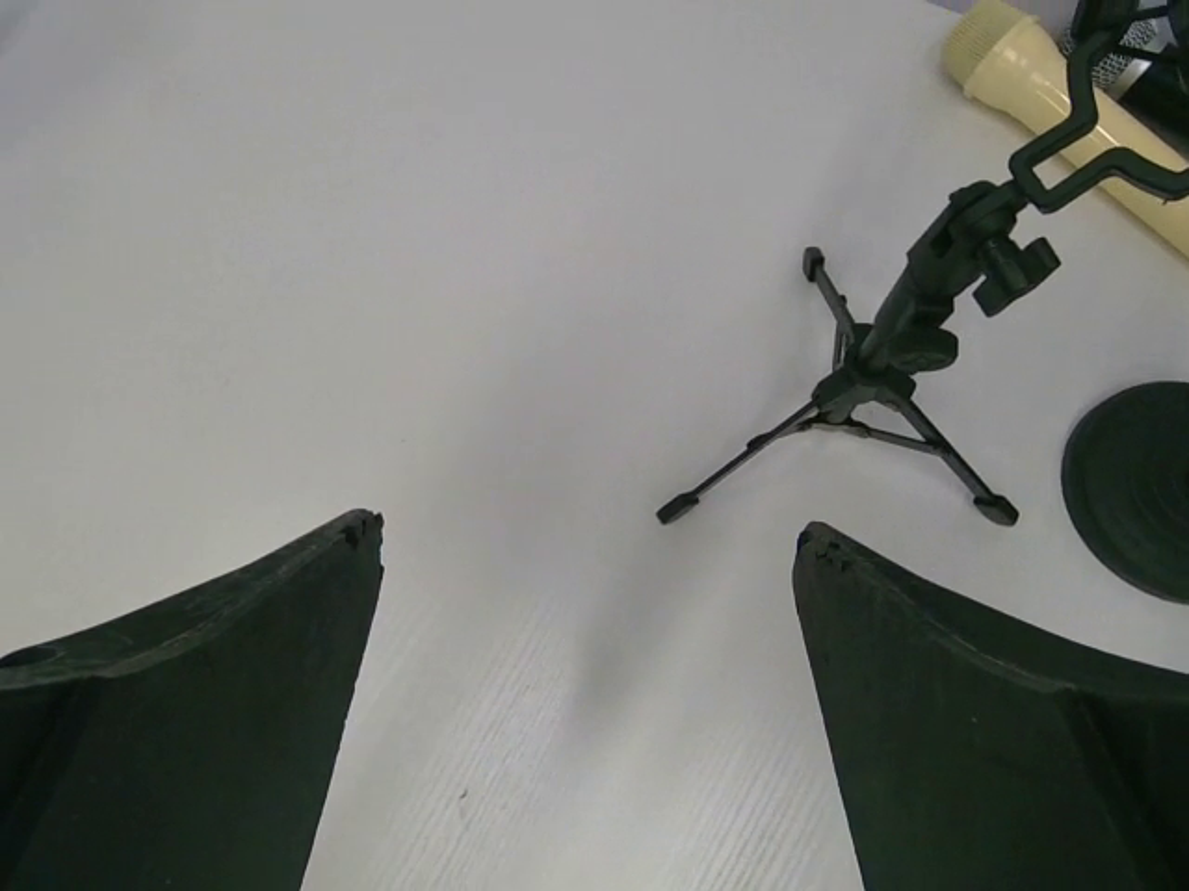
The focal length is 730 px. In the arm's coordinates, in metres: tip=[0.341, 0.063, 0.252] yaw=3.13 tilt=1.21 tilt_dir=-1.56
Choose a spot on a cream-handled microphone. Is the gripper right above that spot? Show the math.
Cream-handled microphone: at (1006, 60)
Spot straight below the gripper: (618, 631)
Gap right in the picture ≈ 0.223 m
Gap up in the picture ≈ 0.312 m
Picture right, in the arm's axes = (cos(yaw), sin(yaw)) = (cos(3.13), sin(3.13)) = (-1.000, 0.012)
Picture up, in the arm's axes = (-sin(yaw), cos(yaw)) = (-0.012, -1.000)
Move = gap right · picture right + gap up · picture up = 0.223 · (-1.000, 0.012) + 0.312 · (-0.012, -1.000) = (-0.227, -0.309) m
New position = tip + move = (0.341, 0.063) + (-0.227, -0.309) = (0.114, -0.246) m
Length of the move = √((-0.227)² + (-0.309)²) = 0.383 m
Lined up (within 0.02 m)? 0.383 ≥ 0.02, so no
